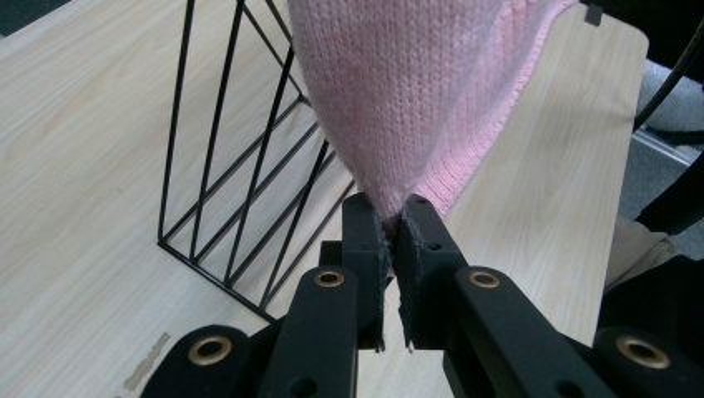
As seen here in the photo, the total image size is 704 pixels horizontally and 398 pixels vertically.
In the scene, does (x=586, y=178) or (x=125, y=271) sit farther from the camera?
(x=586, y=178)

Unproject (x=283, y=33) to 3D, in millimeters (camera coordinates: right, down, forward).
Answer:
(-78, -187, 405)

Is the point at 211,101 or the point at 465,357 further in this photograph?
the point at 211,101

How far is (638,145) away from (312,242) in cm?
150.9

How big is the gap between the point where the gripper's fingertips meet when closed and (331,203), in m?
0.207

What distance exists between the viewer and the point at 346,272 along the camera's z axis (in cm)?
7.3

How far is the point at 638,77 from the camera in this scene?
1.523ft

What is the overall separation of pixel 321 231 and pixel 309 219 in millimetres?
14

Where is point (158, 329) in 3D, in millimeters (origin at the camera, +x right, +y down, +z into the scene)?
(-137, 92, 253)

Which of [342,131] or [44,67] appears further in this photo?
[44,67]

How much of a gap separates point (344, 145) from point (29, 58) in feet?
1.356

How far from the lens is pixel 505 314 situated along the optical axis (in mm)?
61

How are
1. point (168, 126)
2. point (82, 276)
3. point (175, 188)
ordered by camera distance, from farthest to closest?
point (168, 126)
point (175, 188)
point (82, 276)

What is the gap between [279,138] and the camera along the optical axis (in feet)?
1.121

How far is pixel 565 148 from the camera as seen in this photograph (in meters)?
0.389

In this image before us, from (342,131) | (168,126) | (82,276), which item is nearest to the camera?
(342,131)

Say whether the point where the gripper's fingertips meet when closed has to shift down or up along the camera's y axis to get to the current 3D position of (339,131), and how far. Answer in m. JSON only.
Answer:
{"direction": "up", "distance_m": 0.025}

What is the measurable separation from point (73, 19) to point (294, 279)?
1.192 feet

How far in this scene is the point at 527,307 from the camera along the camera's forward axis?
6.3cm

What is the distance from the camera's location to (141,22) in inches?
15.15

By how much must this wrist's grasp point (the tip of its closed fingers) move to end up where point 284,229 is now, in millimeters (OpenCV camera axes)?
(-66, 18, 188)

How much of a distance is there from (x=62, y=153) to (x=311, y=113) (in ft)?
0.717

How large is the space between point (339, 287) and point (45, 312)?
285mm

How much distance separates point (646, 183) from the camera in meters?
1.241

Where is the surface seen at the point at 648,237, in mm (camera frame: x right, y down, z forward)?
(395, 52, 477)

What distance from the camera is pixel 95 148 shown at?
0.311 m

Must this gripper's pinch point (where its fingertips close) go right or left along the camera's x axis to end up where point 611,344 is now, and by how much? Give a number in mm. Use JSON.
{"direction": "right", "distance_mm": 32}
